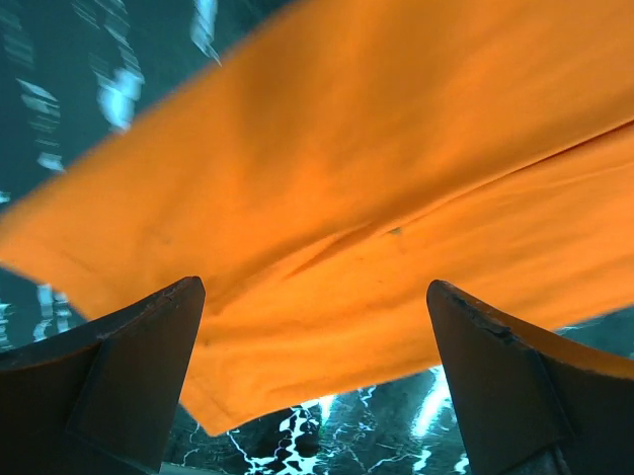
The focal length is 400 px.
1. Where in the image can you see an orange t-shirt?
(x=329, y=174)
